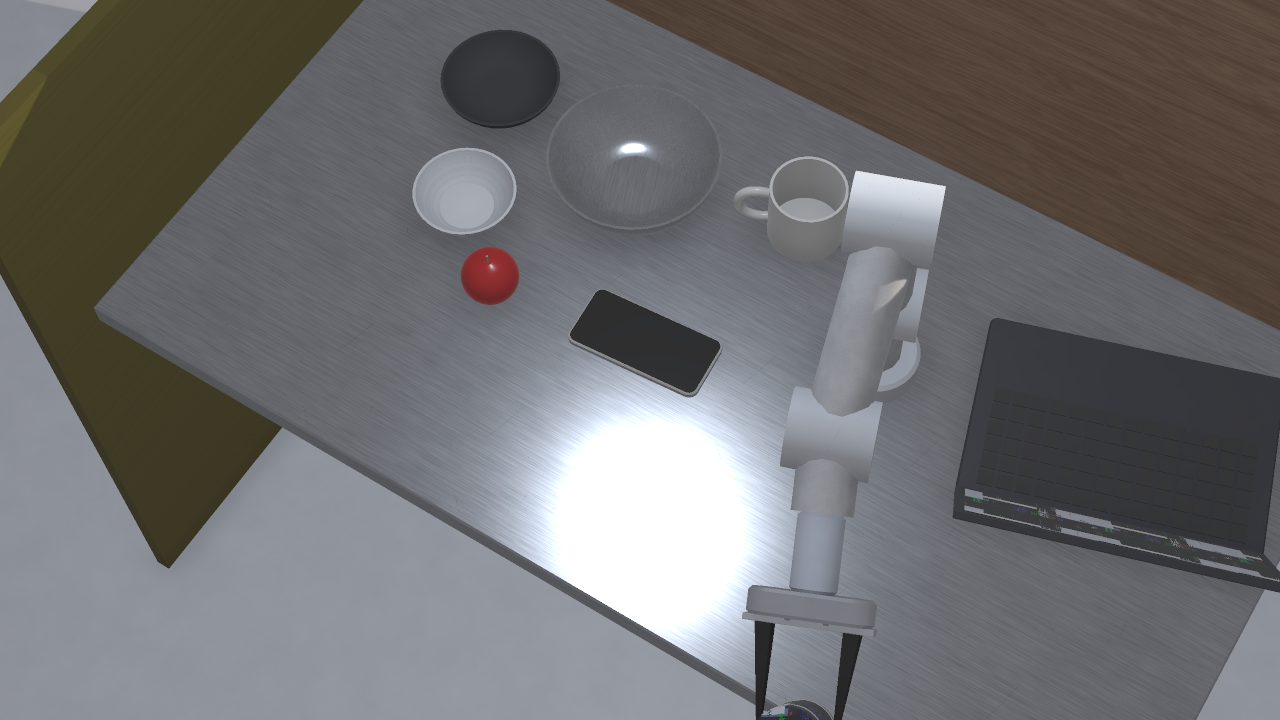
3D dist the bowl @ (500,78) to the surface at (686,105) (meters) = 0.22
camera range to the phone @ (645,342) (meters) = 2.13
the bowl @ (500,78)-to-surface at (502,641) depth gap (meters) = 0.53
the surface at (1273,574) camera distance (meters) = 1.86
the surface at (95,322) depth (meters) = 2.41
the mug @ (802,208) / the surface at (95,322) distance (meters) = 0.84
